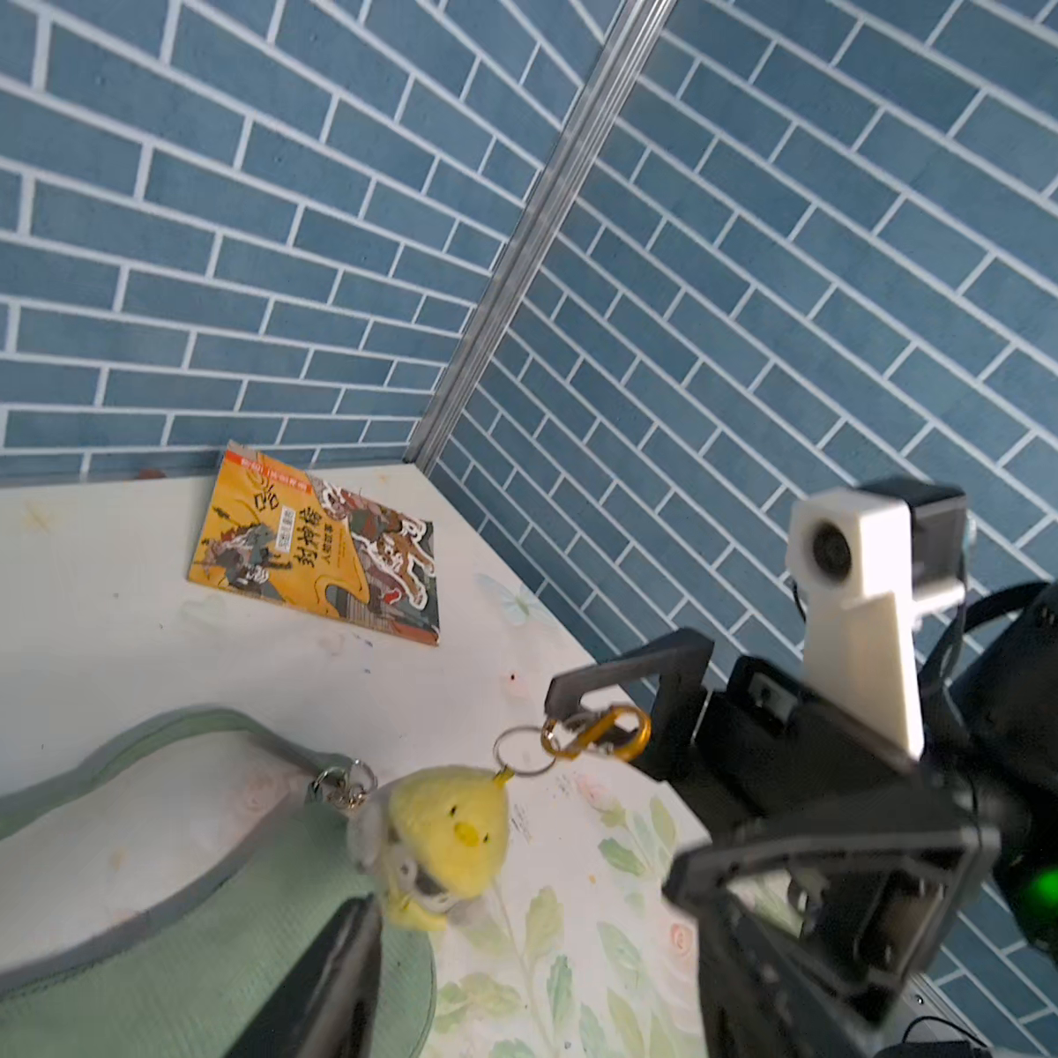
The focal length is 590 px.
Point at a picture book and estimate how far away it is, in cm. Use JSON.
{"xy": [301, 545], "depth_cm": 56.5}
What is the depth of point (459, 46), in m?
0.506
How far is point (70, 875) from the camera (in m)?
0.312
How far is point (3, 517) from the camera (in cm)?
42.9
